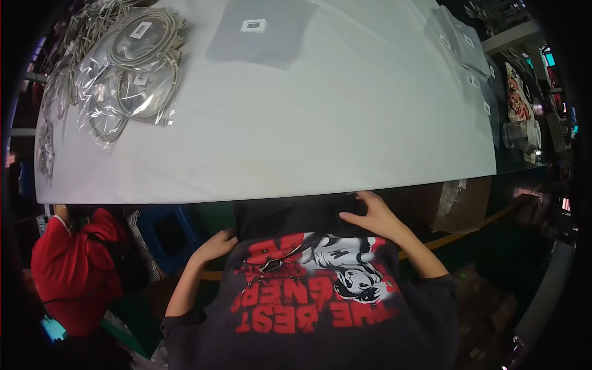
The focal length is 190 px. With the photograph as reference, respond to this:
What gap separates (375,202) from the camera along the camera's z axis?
0.307m

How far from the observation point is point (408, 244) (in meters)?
0.283

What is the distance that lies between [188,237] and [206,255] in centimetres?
62.5

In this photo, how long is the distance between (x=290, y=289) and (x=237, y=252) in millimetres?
177

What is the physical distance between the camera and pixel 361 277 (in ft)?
0.801

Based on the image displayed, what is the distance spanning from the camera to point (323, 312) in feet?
0.634

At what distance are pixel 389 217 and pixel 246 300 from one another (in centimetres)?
26.8

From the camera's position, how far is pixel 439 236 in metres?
0.653

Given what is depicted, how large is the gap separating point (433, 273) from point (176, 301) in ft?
1.655

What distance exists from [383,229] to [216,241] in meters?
0.332

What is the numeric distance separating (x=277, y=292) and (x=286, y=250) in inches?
3.64

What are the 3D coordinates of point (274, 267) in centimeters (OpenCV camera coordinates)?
(-3.6, 15.7, 31.7)

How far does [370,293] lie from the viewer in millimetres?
216

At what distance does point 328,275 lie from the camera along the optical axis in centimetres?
25.2

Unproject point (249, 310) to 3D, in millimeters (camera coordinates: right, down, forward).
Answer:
(-58, 168, 198)

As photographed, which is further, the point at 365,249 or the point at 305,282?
the point at 365,249

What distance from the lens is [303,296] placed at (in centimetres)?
21.7

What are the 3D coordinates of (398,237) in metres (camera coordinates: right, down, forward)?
(0.187, 0.101, 0.292)

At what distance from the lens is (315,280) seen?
9.52 inches
